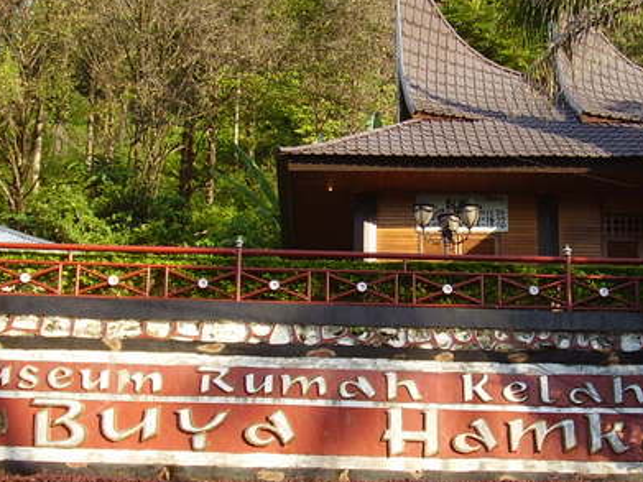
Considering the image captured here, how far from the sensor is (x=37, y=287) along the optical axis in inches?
460

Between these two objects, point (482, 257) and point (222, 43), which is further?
point (222, 43)

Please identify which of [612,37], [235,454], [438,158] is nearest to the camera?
[235,454]

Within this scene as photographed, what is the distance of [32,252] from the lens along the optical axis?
11.9 metres

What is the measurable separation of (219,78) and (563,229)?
47.4ft

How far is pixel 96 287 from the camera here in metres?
11.7

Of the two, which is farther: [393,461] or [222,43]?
[222,43]

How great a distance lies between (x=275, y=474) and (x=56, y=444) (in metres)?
1.92

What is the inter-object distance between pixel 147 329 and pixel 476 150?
5.44 metres

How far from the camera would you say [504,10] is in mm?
28889

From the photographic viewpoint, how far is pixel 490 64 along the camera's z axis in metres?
19.0

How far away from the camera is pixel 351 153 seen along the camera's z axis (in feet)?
47.7

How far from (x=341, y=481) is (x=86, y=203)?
16.0m

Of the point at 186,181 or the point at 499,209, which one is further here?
the point at 186,181

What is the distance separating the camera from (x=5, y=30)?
2609 cm

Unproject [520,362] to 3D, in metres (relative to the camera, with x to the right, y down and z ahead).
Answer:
(1.87, 1.14, 11.11)

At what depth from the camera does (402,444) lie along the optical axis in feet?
34.7

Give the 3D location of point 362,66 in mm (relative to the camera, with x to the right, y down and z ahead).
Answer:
(1043, -4381, 30148)

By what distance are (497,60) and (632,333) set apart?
18.6m

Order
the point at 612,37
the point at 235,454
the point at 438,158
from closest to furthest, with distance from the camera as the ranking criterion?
the point at 235,454 < the point at 438,158 < the point at 612,37

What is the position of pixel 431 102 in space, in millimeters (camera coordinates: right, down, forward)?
(1575, -1971, 17034)

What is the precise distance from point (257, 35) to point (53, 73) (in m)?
5.15

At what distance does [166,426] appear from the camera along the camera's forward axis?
34.9 feet
